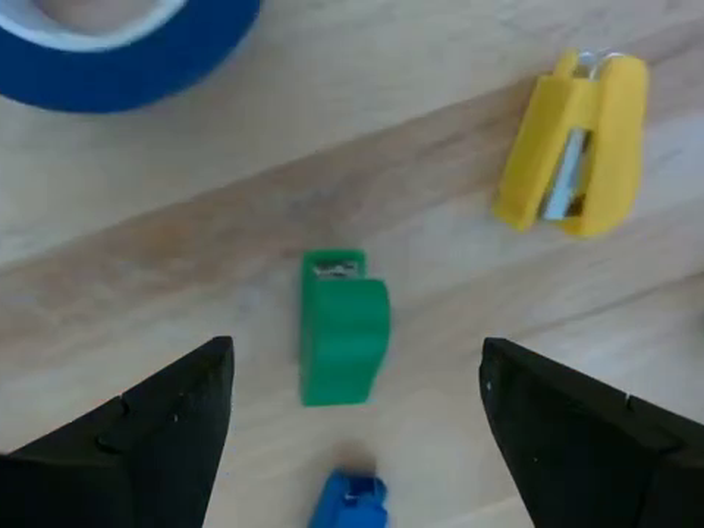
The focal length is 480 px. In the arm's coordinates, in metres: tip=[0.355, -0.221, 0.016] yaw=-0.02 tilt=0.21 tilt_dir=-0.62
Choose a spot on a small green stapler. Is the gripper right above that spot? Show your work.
Small green stapler: at (342, 326)
Spot straight below the gripper: (354, 351)
Offset right in the image ≈ -0.003 m
Offset up in the image ≈ 0.008 m
Image right, in the arm's axes = (cos(yaw), sin(yaw)) = (cos(-0.02), sin(-0.02)) = (1.000, -0.020)
Image up, in the arm's axes = (-sin(yaw), cos(yaw)) = (0.020, 1.000)
Move = offset right · image right + offset up · image up = -0.003 · (1.000, -0.020) + 0.008 · (0.020, 1.000) = (-0.003, 0.008) m
Target = tip + move = (0.355, -0.221) + (-0.003, 0.008) = (0.352, -0.213) m
Distance to move = √((-0.003)² + 0.008²) = 0.009 m
Lined up (within 0.02 m)? 0.009 < 0.02, so yes
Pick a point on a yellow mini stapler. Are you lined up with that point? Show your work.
Yellow mini stapler: at (571, 143)
Spot straight below the gripper: (354, 351)
Offset right in the image ≈ 0.053 m
Offset up in the image ≈ 0.043 m
Image right, in the arm's axes = (cos(yaw), sin(yaw)) = (cos(-0.02), sin(-0.02)) = (1.000, -0.020)
Image up, in the arm's axes = (-sin(yaw), cos(yaw)) = (0.020, 1.000)
Move = offset right · image right + offset up · image up = 0.053 · (1.000, -0.020) + 0.043 · (0.020, 1.000) = (0.054, 0.042) m
Target = tip + move = (0.355, -0.221) + (0.054, 0.042) = (0.409, -0.179) m
Distance to move = √(0.054² + 0.042²) = 0.068 m
Lined up (within 0.02 m)? 0.068 ≥ 0.02, so no
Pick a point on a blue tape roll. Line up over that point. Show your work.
Blue tape roll: at (68, 50)
Spot straight below the gripper: (354, 351)
Offset right in the image ≈ -0.048 m
Offset up in the image ≈ 0.065 m
Image right, in the arm's axes = (cos(yaw), sin(yaw)) = (cos(-0.02), sin(-0.02)) = (1.000, -0.020)
Image up, in the arm's axes = (-sin(yaw), cos(yaw)) = (0.020, 1.000)
Move = offset right · image right + offset up · image up = -0.048 · (1.000, -0.020) + 0.065 · (0.020, 1.000) = (-0.047, 0.066) m
Target = tip + move = (0.355, -0.221) + (-0.047, 0.066) = (0.308, -0.155) m
Distance to move = √((-0.047)² + 0.066²) = 0.081 m
Lined up before the move (within 0.02 m)? 0.081 ≥ 0.02, so no
